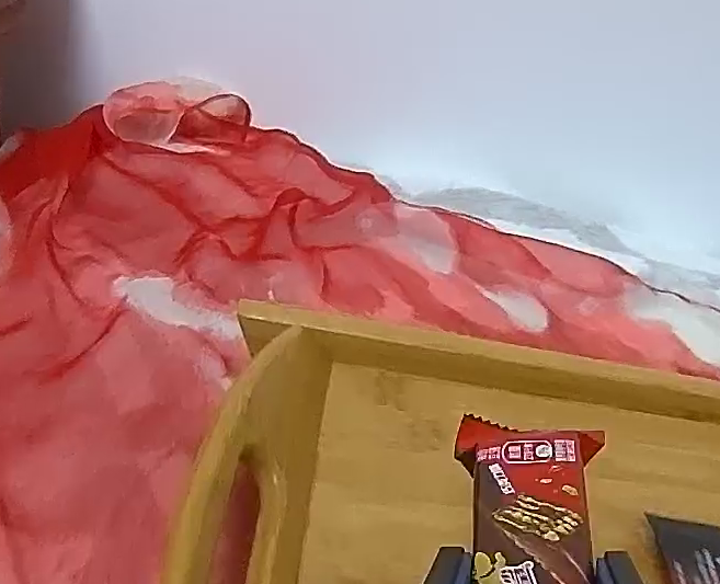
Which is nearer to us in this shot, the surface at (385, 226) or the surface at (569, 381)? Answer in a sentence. The surface at (569, 381) is nearer the lens.
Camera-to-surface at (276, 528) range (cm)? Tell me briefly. 26.6 centimeters from the camera.
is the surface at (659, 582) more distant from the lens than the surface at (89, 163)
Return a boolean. false
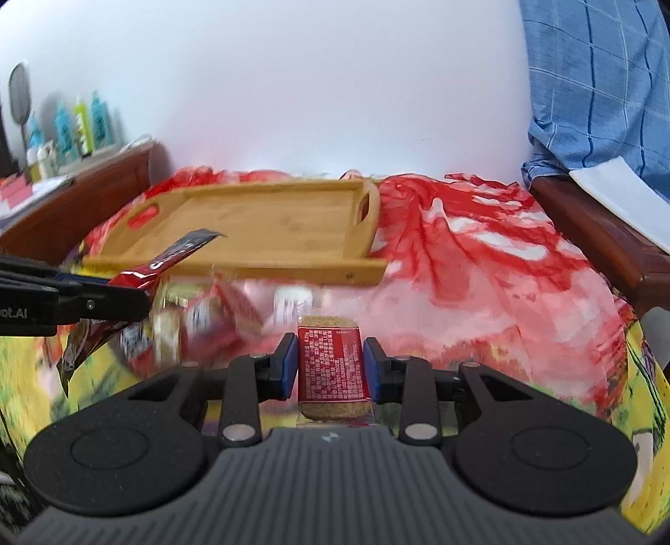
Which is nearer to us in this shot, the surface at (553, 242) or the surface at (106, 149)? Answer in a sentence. The surface at (553, 242) is nearer the lens.
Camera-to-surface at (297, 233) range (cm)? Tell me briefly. 37.4 centimeters from the camera.
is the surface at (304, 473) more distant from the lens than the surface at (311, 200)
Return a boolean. false
